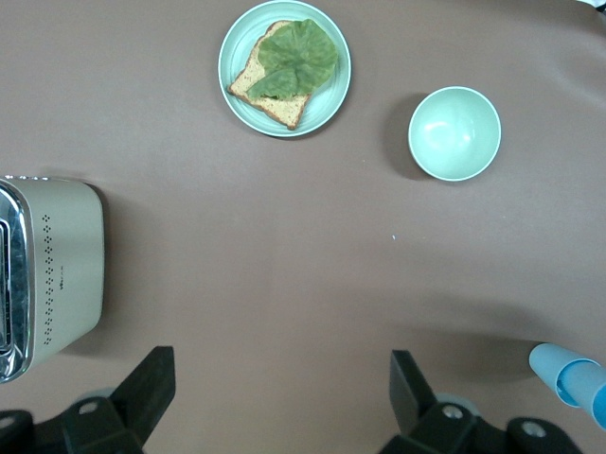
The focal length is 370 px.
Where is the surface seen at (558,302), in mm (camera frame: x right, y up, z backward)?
(422, -119, -608)

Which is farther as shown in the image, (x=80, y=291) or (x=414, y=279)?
(x=414, y=279)

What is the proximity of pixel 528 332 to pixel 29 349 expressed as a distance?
73.4 cm

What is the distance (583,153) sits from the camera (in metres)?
0.58

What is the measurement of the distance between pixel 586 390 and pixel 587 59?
491 millimetres

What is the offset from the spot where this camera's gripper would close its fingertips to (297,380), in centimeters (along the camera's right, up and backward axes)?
(-0.4, -19.2, -45.8)

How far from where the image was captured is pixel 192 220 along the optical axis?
594 mm

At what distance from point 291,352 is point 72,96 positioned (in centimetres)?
54.2

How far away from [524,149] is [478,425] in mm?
593

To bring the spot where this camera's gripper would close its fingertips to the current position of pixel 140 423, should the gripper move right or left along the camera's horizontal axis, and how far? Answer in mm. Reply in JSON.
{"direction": "left", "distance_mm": 45}

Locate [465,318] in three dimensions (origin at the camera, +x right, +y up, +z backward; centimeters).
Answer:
(26.7, -14.6, -61.1)

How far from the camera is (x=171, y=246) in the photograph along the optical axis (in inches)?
23.53

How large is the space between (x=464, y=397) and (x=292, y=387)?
296 mm

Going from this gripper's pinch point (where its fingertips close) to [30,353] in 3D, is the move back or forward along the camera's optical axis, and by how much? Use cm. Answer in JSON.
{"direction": "forward", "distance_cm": 28.5}

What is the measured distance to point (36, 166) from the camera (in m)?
0.58

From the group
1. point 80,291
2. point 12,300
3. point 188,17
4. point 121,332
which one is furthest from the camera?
point 121,332

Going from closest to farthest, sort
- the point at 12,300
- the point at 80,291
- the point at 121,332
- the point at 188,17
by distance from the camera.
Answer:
the point at 12,300, the point at 80,291, the point at 188,17, the point at 121,332

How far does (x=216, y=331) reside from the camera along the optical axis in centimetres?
61.3

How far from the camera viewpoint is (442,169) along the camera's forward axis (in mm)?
566

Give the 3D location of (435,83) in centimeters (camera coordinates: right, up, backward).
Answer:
(20.2, 23.1, -57.2)

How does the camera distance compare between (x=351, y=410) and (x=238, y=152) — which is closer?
(x=238, y=152)

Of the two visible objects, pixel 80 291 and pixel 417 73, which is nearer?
pixel 80 291

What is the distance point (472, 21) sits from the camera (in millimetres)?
562

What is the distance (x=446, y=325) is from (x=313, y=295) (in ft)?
0.75

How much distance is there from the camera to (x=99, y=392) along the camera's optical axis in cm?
62.3

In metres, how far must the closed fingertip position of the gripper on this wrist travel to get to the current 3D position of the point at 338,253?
0.44

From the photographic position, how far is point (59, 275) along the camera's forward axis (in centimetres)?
47.6
